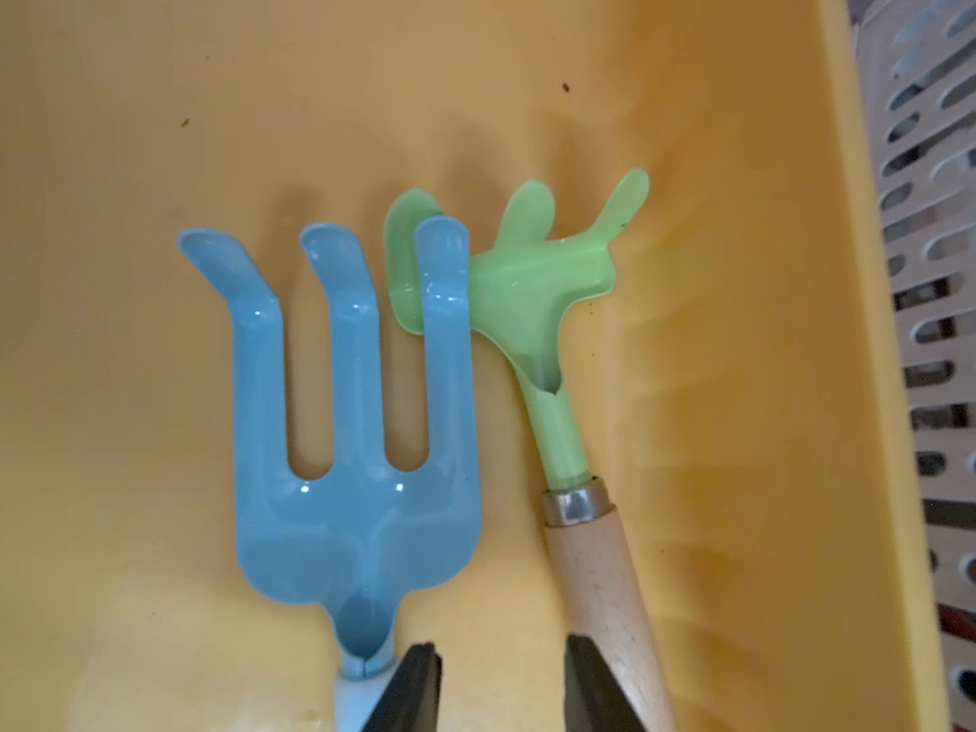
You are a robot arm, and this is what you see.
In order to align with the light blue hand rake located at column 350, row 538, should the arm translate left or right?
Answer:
Left.
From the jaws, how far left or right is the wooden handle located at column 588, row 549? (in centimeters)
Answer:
Right: 2.5cm.
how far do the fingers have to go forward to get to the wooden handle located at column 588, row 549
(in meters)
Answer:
0.032m.
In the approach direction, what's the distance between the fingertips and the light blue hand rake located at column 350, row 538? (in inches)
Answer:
1.2in.
